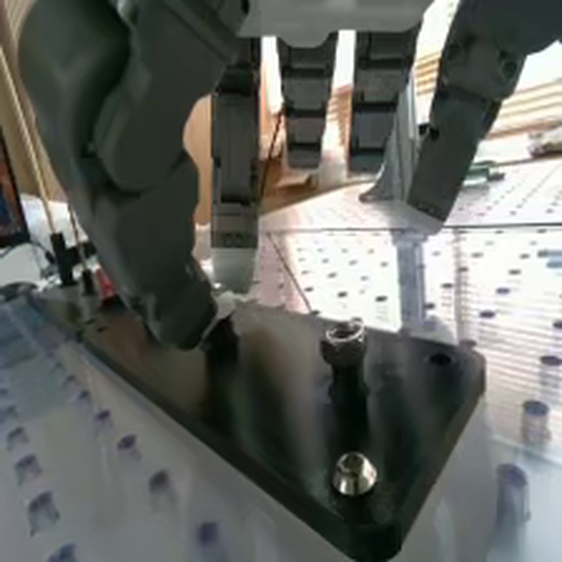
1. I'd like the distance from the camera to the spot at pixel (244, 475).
9.1 cm
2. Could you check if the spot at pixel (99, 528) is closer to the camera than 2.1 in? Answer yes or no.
No
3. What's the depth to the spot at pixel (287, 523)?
7.7 cm
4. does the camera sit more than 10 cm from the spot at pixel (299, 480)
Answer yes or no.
No
